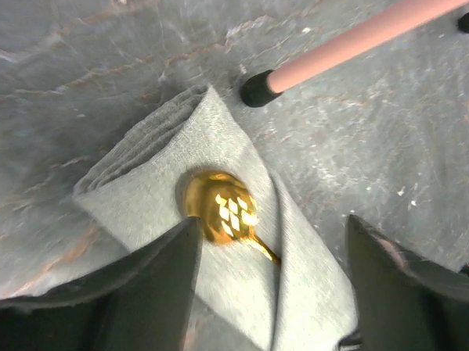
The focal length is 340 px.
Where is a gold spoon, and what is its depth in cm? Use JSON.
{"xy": [218, 201], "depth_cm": 19.2}
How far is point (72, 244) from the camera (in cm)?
18.9
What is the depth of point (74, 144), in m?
0.181
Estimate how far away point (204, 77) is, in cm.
21.2
